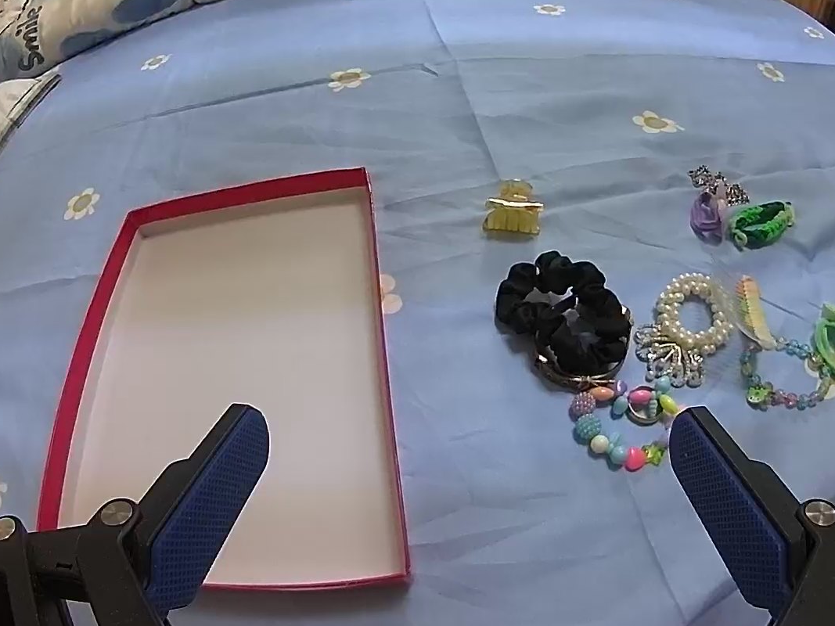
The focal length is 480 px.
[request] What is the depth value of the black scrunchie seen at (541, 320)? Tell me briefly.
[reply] Somewhere near 270 mm.
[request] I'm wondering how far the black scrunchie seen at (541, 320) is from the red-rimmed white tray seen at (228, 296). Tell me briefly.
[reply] Roughly 210 mm in a straight line.
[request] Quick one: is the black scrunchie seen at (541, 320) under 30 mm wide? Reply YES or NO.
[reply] NO
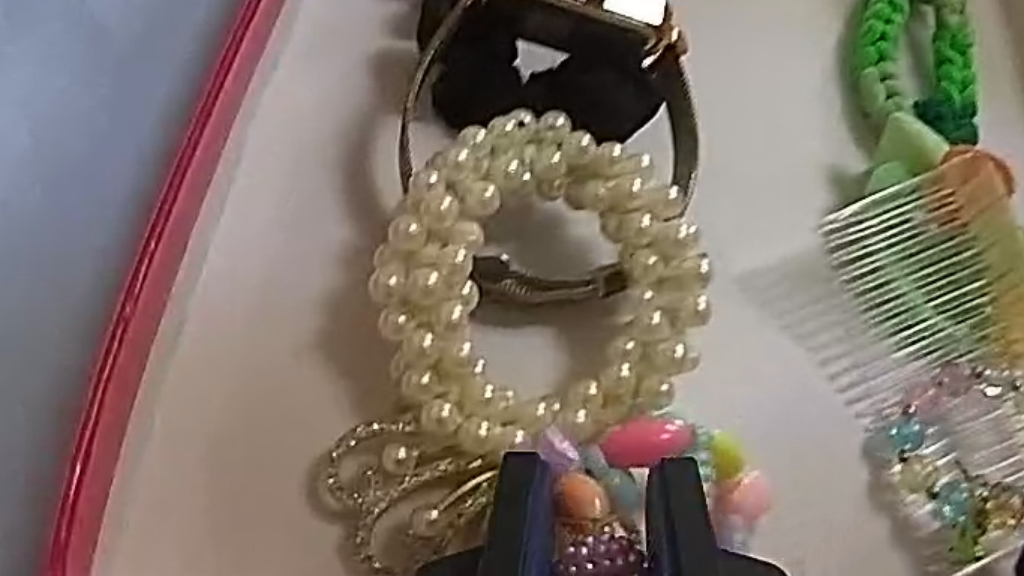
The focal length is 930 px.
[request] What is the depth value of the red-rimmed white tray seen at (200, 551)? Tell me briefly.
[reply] Somewhere near 124 mm.
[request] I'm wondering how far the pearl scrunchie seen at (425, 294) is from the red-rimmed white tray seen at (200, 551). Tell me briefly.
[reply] Roughly 52 mm in a straight line.
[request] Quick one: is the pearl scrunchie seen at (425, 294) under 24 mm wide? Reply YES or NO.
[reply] NO
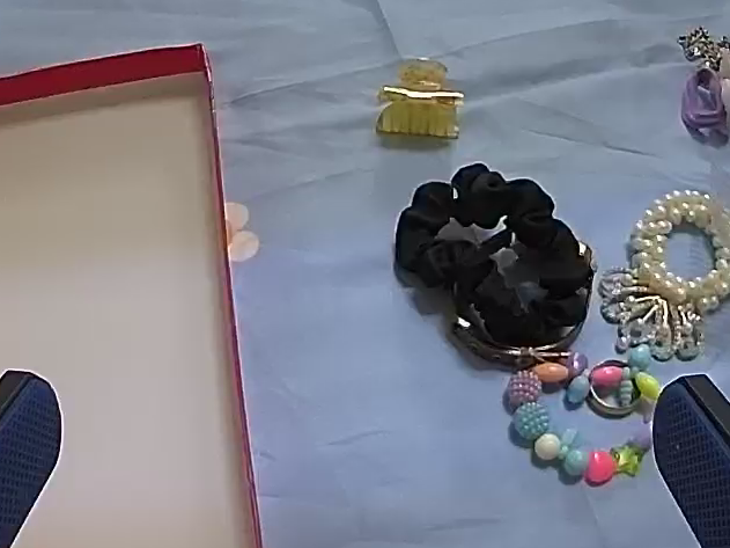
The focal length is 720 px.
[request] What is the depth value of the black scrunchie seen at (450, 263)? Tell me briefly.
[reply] Somewhere near 278 mm.
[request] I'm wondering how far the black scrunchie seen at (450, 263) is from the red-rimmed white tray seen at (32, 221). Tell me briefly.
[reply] Roughly 195 mm in a straight line.
